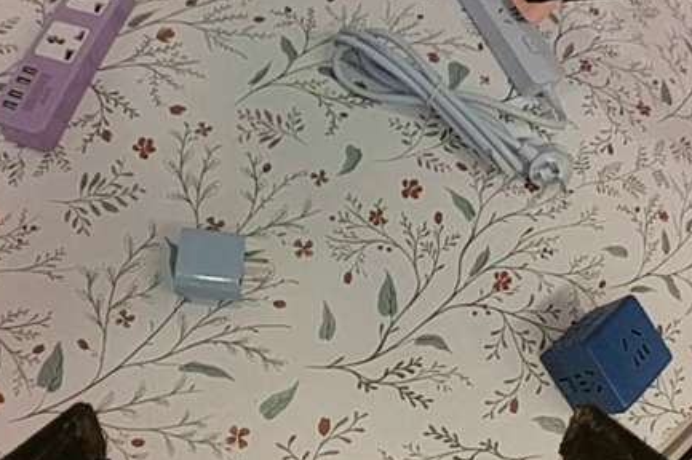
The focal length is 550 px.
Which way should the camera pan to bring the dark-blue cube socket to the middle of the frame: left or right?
right
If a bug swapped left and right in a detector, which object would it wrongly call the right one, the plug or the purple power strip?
the purple power strip
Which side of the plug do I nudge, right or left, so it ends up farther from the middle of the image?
left
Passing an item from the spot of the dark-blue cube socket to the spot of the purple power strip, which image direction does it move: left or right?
left
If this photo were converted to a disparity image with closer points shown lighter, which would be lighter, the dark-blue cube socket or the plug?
the dark-blue cube socket
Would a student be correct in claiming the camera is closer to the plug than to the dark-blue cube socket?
no
